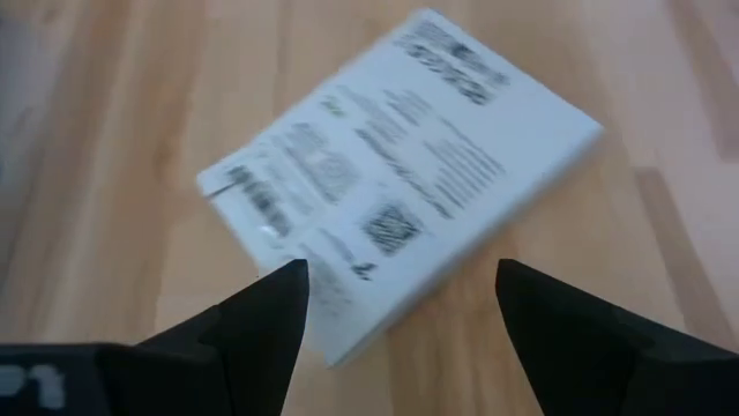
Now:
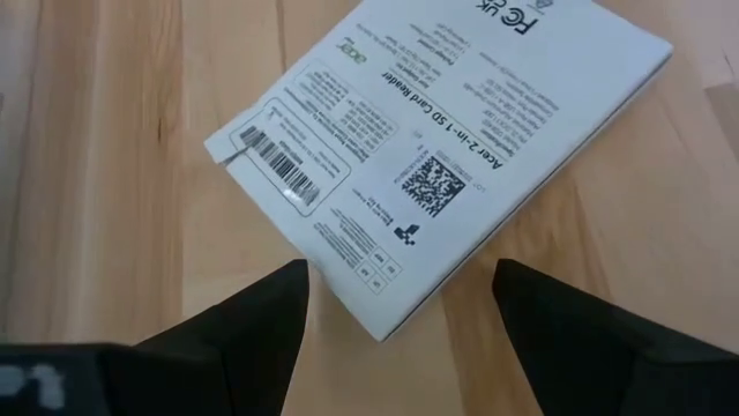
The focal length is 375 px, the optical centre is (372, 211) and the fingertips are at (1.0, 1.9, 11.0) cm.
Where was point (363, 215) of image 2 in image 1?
[327, 251]
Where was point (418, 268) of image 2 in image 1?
[373, 301]
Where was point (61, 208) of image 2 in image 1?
[61, 217]
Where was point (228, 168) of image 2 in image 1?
[214, 200]
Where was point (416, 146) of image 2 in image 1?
[379, 194]
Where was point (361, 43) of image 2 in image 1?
[342, 102]
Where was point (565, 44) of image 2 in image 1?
[514, 117]
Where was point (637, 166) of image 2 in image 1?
[571, 232]
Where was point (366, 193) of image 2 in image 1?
[332, 232]
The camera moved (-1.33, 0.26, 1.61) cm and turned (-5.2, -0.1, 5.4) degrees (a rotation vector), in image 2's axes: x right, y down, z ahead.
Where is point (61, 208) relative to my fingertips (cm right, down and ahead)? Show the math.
Same point in image 1: (61, 217)
Lens distortion: small
With the camera's turn undone = (61, 217) rotated by (5.2, 0.1, -5.4) degrees = (63, 212)
Parallax in y = 212 - 208 = 4 px, too small to triangulate
Estimated depth: about 15.9 cm
Right of the camera: about -13.4 cm
Down from the camera: about -0.1 cm
Offset = (right, down, depth) - fingertips = (-13.4, -0.1, 15.9) - (1.0, 1.9, 11.0) = (-14.4, -2.0, 4.9) cm
If I closed now, would that point be between the fingertips? no
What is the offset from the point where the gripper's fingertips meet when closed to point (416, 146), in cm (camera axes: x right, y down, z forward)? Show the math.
Same point in image 1: (379, 194)
Lens distortion: small
With the camera's turn undone = (379, 194) rotated by (5.2, 0.1, -5.4) degrees = (376, 159)
Parallax in x = 376 - 416 = -40 px
Pixels from centre = 376 - 372 = 4 px
Depth = (focal length * move right - pixels from centre * move ahead) / parallax = (375 * (-1.33) - 4 * 1.61) / (-40) = (-498.75 - 6.44) / (-40) = -505.19 / (-40) = 12.6 cm
Right of the camera = (x - centre x) * depth / focal length = (416 - 372) * 12.6 / 375 = 1.5 cm
Down from the camera = (y - centre y) * depth / focal length = (146 - 211) * 12.6 / 375 = -2.2 cm
Offset = (right, down, depth) - fingertips = (1.5, -2.2, 12.6) - (1.0, 1.9, 11.0) = (0.5, -4.1, 1.6) cm
If I closed now, would that point be between the fingertips? no
